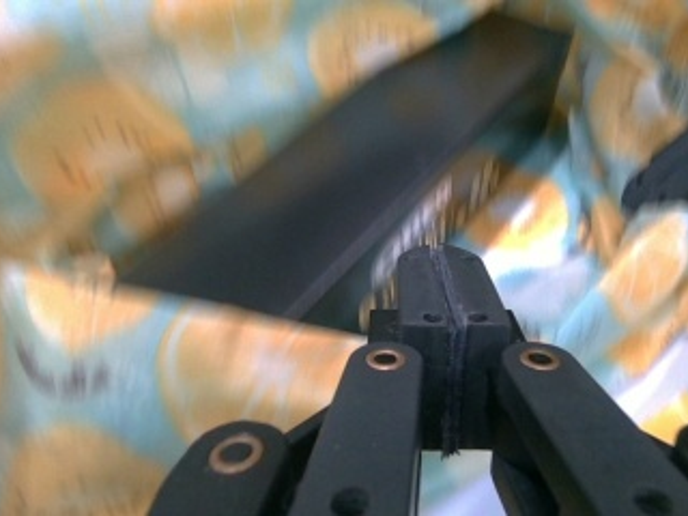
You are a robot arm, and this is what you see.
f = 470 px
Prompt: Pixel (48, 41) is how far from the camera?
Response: Depth: 13.9 centimetres.

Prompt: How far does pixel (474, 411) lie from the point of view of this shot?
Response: I'd say 8.0 centimetres.

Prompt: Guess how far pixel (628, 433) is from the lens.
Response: 5.3 centimetres or so.

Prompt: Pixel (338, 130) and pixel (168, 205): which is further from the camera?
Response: Pixel (168, 205) is deeper.

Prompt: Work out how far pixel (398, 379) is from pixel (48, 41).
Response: It's about 14.0 centimetres.

